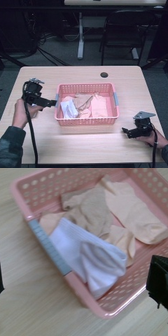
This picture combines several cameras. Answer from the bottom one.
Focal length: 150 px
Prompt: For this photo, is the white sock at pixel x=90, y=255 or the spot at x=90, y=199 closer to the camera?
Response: The white sock at pixel x=90, y=255

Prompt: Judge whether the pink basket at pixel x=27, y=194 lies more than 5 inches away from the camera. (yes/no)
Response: Yes

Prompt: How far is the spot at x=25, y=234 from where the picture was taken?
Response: About 25.7 centimeters

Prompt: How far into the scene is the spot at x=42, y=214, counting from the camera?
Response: About 26.9 centimeters

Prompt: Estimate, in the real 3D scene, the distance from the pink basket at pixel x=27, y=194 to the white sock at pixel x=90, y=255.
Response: About 13.5 centimeters

